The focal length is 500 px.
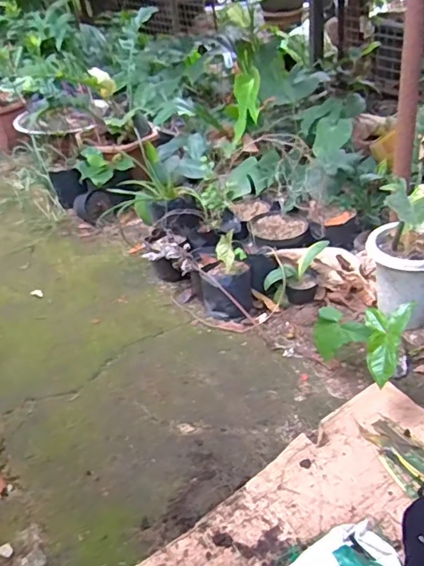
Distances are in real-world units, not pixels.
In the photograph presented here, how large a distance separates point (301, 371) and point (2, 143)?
1.890 m

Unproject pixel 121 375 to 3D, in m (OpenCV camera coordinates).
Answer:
(-0.218, 0.224, 1.198)

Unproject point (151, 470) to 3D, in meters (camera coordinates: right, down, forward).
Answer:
(-0.120, 0.373, 0.970)

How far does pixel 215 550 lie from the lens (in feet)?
2.697

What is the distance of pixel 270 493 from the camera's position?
88.5cm

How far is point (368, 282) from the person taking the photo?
1.321m

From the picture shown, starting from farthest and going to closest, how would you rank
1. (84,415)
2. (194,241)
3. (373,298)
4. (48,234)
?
(48,234)
(194,241)
(373,298)
(84,415)

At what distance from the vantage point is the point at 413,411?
3.284 feet

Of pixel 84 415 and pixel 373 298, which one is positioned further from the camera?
pixel 373 298

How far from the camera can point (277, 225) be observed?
1.518 metres

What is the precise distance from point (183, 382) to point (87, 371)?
250mm

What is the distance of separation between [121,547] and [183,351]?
1.620 ft

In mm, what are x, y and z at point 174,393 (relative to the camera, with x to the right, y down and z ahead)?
(-85, 254, 1132)

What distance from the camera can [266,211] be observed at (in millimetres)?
1571

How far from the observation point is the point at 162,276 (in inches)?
58.71

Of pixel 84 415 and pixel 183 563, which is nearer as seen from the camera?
pixel 183 563

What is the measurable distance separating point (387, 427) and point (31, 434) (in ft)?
2.481

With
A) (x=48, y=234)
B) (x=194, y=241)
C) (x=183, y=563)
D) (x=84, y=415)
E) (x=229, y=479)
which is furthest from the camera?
(x=48, y=234)

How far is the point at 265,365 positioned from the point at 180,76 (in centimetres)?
175.1

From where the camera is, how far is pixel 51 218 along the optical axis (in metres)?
1.762

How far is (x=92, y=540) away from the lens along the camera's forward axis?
86.6 centimetres

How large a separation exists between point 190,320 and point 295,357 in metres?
0.302

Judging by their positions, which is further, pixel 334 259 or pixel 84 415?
pixel 334 259
